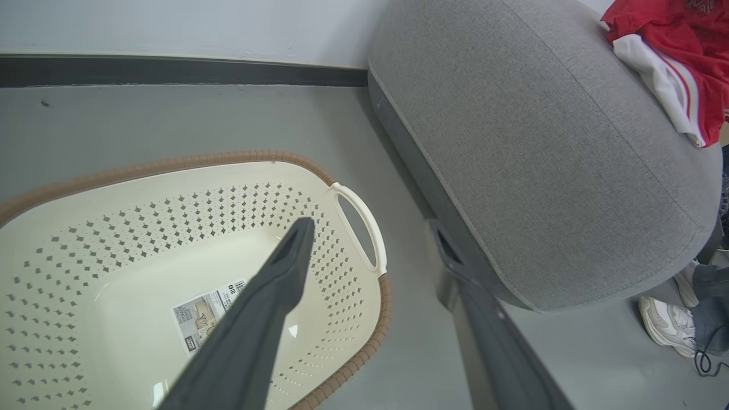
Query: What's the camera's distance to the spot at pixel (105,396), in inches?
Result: 10.0 inches
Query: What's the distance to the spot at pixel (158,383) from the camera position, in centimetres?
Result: 28.4 centimetres
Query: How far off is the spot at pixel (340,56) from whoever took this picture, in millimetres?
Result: 578 millimetres
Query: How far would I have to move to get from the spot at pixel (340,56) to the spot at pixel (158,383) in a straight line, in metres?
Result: 0.623 metres
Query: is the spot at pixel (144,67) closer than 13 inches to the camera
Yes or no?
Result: No
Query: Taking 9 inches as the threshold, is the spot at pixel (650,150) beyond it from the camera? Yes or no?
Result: Yes
